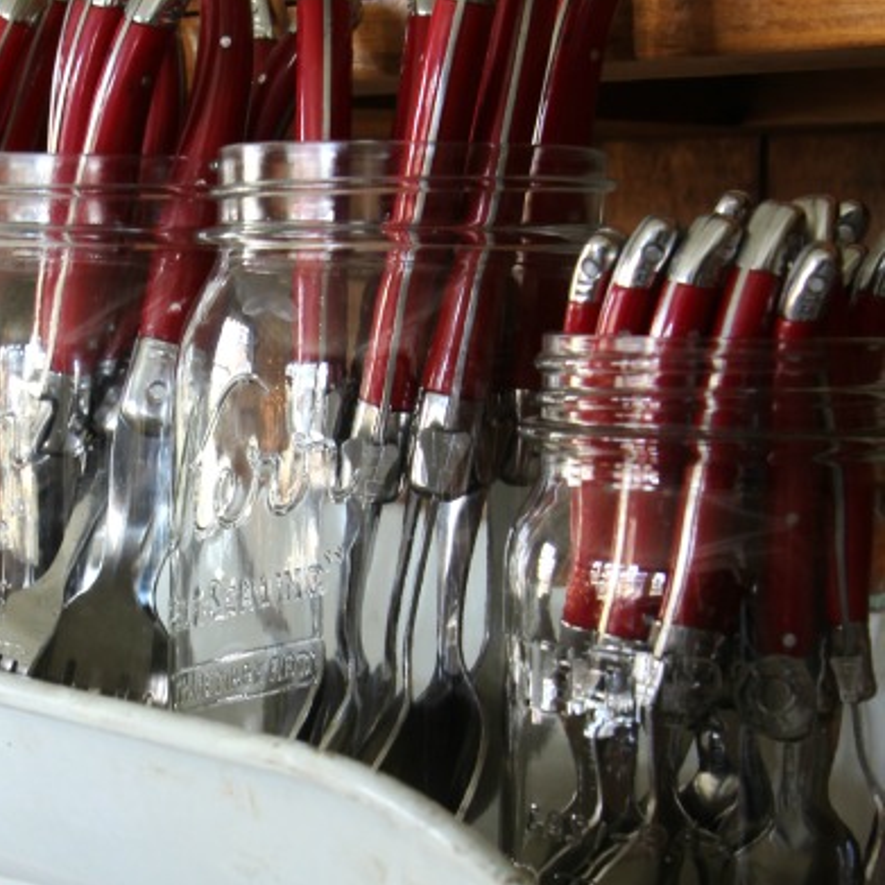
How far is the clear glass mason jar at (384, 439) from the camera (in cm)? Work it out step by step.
Edge pixels: (578, 151), (456, 816)
Actual span: about 16.8 cm
Span in the image = sqrt((578 - 456)^2 + (816 - 151)^2) = 676 px
Focal length: about 2400 px
Depth = focal length * actual span / span in the image = 2400 * 16.8 / 676 = 59.6 cm
